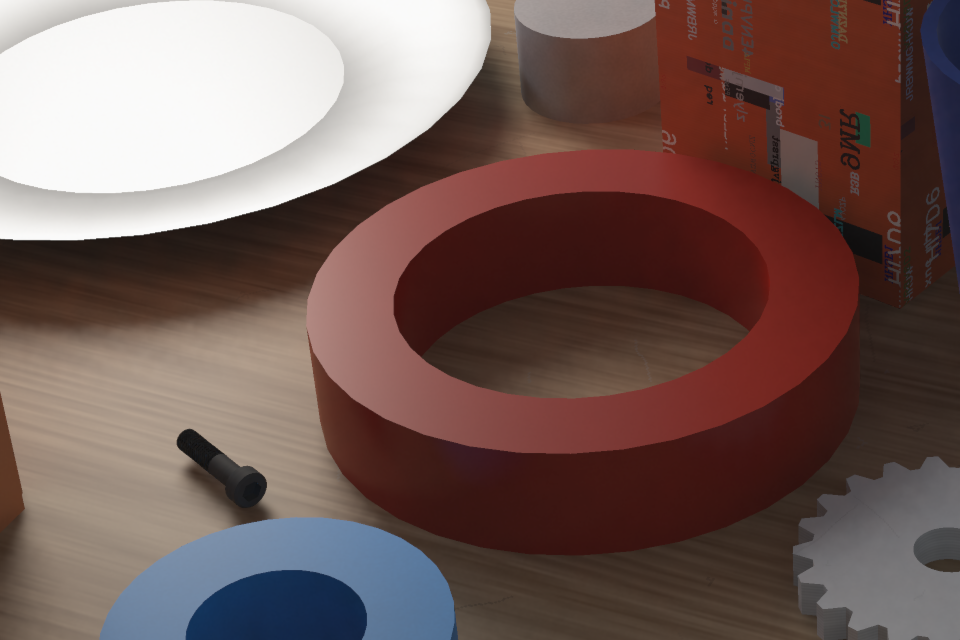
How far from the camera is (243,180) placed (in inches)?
24.63

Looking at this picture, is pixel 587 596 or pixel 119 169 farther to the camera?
pixel 119 169

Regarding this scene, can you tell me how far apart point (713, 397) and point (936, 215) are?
8.7cm

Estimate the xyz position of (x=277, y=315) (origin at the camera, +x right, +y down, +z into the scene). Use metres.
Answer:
(-0.044, -0.001, 0.597)

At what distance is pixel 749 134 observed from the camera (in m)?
0.58

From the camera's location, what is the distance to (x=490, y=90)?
674 mm

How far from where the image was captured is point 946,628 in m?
0.48

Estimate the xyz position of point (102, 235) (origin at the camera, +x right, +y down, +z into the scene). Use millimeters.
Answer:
(-83, -19, 604)

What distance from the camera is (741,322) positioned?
578 millimetres

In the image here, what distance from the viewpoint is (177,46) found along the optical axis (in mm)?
699

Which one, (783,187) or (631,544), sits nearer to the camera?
(631,544)

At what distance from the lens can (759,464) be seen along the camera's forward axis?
519mm

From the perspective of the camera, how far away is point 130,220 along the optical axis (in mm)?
610

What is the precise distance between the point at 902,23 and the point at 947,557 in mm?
108

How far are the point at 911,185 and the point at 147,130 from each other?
19.7 centimetres

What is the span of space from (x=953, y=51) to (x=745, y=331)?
79 mm

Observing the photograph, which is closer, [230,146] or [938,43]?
[938,43]
